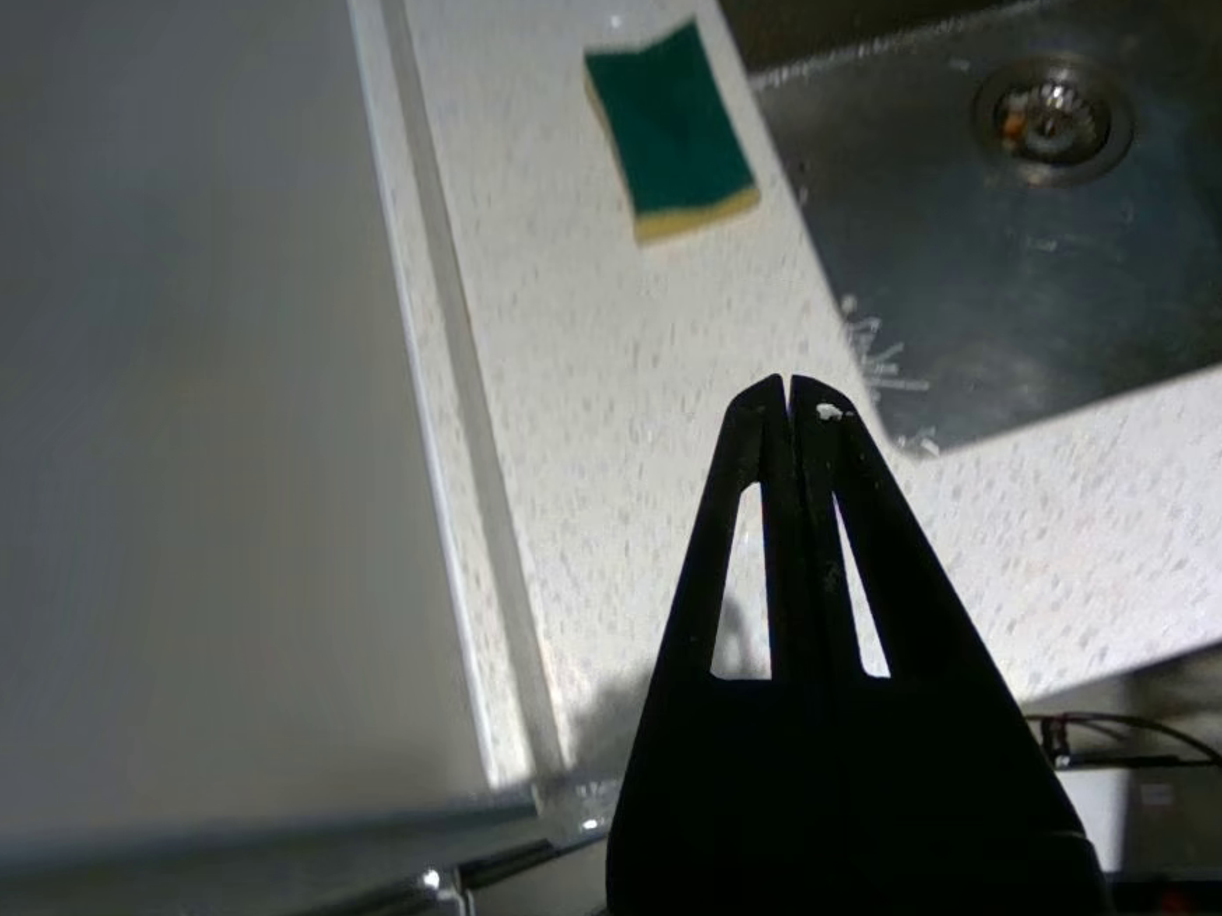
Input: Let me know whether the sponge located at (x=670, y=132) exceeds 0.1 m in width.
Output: no
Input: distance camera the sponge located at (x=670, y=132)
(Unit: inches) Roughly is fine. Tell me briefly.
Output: Looking through the camera, the sponge located at (x=670, y=132) is about 16 in away.
